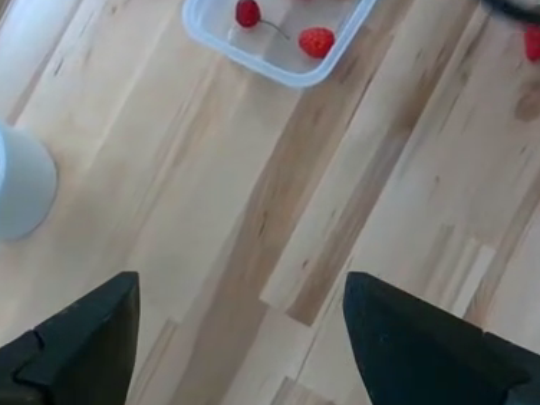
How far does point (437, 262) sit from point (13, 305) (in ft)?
1.13

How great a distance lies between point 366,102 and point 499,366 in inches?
12.93

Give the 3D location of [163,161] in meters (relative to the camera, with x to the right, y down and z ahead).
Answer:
(-0.091, -0.034, 0.384)

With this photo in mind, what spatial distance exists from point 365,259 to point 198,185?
14.2 centimetres

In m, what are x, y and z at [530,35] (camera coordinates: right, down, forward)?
(0.184, -0.119, 0.360)

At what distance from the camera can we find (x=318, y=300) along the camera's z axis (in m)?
0.36

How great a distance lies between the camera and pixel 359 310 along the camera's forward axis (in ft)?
0.33

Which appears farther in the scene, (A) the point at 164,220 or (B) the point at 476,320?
(A) the point at 164,220

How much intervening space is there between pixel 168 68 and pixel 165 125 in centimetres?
5.1

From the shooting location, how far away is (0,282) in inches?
14.91

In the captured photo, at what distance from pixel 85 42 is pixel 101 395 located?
403 millimetres

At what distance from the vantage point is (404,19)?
386 millimetres

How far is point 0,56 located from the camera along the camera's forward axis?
16.23 inches

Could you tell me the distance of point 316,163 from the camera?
0.37m

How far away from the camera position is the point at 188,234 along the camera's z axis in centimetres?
37.2

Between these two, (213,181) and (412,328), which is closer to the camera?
(412,328)

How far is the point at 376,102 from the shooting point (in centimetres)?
37.7

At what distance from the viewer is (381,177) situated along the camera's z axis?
0.37 meters

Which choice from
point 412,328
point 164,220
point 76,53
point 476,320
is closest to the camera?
point 412,328

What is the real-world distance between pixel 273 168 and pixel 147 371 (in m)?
0.19

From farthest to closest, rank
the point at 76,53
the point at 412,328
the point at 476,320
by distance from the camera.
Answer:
the point at 76,53, the point at 476,320, the point at 412,328

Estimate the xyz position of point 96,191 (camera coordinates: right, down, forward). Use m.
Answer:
(-0.149, -0.009, 0.384)

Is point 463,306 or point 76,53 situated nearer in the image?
point 463,306
